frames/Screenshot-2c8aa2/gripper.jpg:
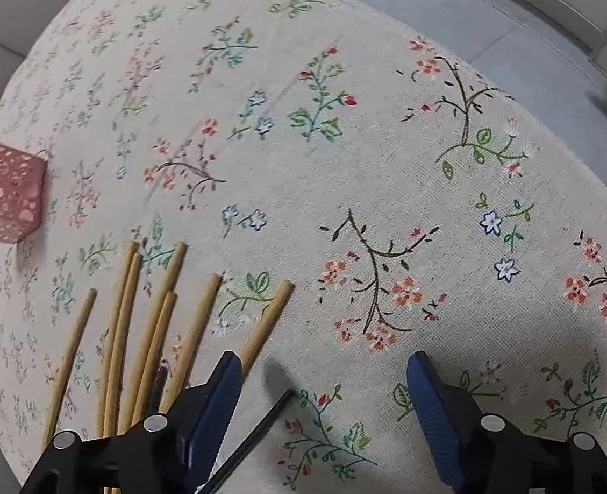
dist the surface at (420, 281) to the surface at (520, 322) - 4.3 centimetres
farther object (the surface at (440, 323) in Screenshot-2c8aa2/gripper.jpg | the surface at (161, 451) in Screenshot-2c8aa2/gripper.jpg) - the surface at (440, 323) in Screenshot-2c8aa2/gripper.jpg
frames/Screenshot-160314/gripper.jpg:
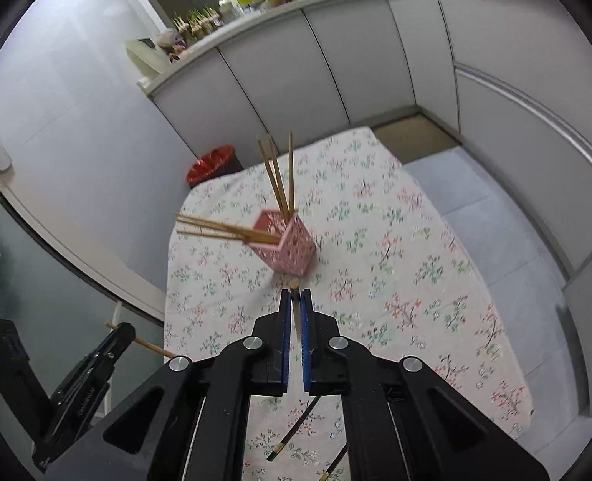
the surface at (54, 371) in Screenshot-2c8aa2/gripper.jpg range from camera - 20.2 centimetres
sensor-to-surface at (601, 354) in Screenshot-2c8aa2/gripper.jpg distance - 8.7 centimetres
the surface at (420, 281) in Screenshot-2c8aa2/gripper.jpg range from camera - 12.1 centimetres
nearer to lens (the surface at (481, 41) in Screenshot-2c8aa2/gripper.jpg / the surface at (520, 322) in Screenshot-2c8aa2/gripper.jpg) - the surface at (520, 322) in Screenshot-2c8aa2/gripper.jpg
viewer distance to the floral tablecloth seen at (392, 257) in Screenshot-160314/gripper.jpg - 36.3 centimetres
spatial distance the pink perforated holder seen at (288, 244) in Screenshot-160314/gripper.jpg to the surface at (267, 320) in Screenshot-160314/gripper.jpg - 26.5 centimetres
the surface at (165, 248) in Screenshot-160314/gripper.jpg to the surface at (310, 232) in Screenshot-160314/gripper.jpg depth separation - 28.1 centimetres
